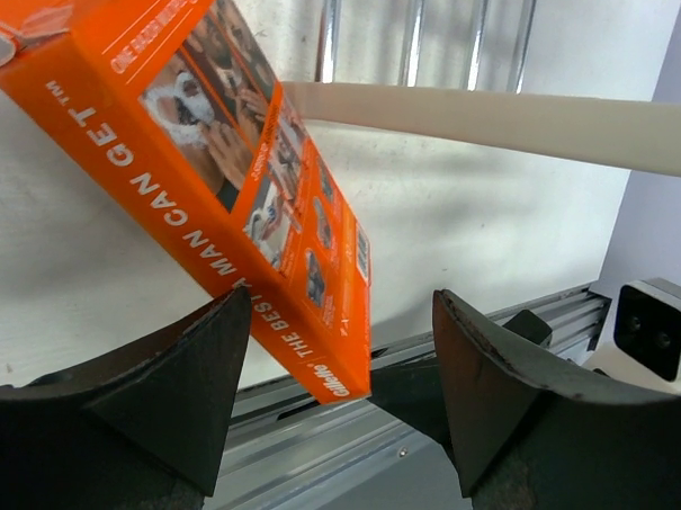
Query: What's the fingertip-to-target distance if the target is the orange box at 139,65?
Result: 8.8 cm
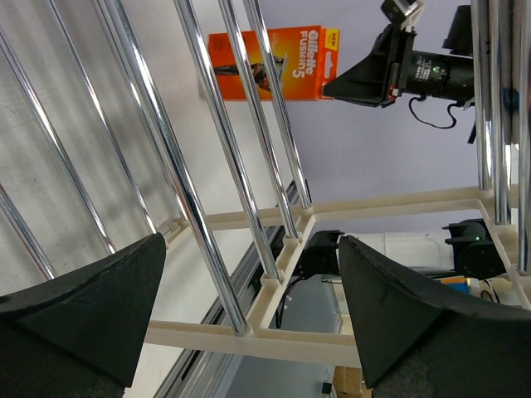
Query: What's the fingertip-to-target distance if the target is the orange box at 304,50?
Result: 38.3 cm
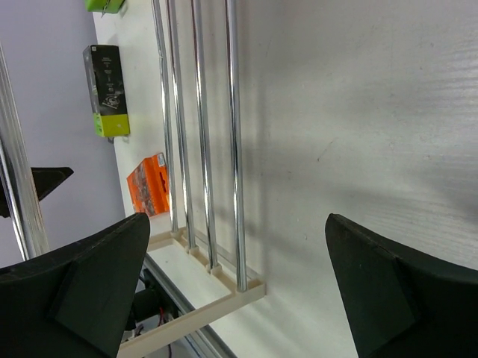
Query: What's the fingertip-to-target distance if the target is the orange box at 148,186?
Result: 38.4 cm
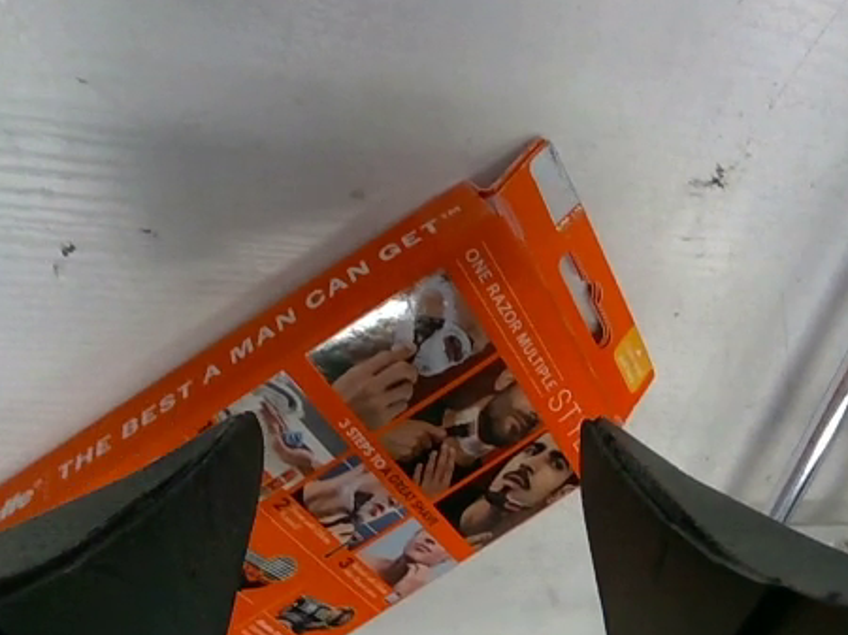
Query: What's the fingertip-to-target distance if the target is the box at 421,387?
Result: 4.7 cm
